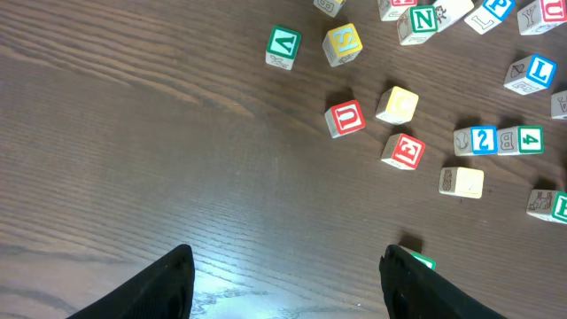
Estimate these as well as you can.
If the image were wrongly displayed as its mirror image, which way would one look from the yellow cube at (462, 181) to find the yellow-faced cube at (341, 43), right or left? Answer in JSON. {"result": "right"}
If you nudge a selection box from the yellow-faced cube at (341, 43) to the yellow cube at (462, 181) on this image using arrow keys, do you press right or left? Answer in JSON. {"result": "right"}
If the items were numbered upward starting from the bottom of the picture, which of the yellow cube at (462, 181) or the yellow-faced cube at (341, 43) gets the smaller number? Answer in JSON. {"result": "the yellow cube"}
